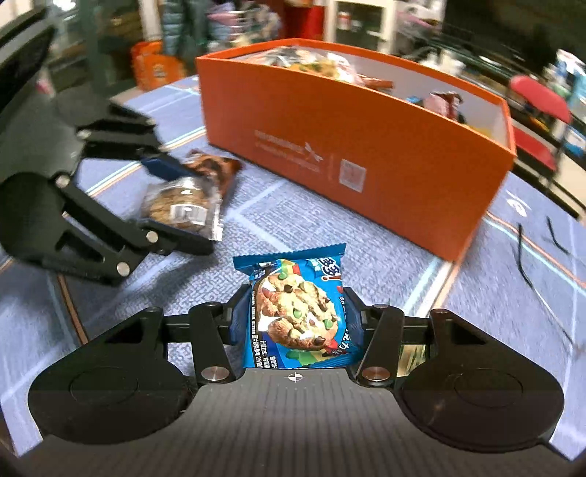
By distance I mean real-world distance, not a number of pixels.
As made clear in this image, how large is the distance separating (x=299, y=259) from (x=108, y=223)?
10.7 cm

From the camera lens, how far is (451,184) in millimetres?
154

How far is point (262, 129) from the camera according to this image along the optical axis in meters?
0.228

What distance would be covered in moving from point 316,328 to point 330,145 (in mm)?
132

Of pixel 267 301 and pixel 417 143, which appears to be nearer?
pixel 267 301

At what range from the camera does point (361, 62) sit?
11.39 inches

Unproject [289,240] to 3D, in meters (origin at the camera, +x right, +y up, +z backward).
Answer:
(-0.008, -0.008, -0.204)

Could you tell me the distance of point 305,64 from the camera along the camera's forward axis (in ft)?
0.729

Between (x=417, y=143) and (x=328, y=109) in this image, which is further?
(x=328, y=109)

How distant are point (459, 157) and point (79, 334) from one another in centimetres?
27.7

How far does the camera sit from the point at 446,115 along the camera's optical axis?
0.188 m

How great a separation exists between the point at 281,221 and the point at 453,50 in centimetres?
146.7

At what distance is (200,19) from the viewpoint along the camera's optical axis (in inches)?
39.27

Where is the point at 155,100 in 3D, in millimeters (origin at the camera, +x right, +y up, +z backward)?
(-275, 246, -424)

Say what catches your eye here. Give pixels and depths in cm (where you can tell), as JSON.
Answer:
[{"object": "blue chocolate-chip cookie packet", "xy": [296, 312], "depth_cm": 12.6}, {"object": "red chair", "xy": [538, 102]}, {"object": "brown wrapper", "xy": [216, 169], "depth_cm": 20.7}]

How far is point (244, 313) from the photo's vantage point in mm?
119

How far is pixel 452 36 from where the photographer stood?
3.651 feet

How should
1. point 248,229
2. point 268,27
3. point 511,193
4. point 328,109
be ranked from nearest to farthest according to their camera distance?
point 328,109, point 248,229, point 511,193, point 268,27
